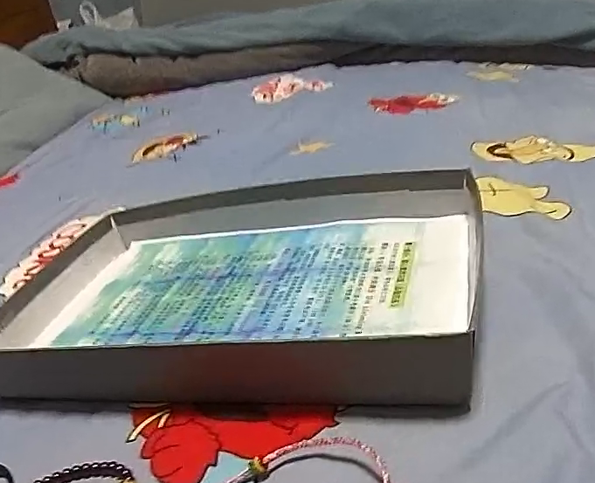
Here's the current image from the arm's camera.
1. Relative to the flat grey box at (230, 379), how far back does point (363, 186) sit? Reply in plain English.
Just about 15.0 centimeters.
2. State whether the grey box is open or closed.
The grey box is open, with no lid on top.
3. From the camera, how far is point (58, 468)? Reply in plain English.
Point (58, 468) sits about 22.4 centimeters away.
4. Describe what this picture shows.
A shallow grey box holding a printed sheet with blue and green colouring sits on a blue bedsheet patterned with cartoon characters, with a beaded string and a pink-and-white cord lying in front of it.
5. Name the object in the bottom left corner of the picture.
It is a string of dark, round beads, like a bracelet.
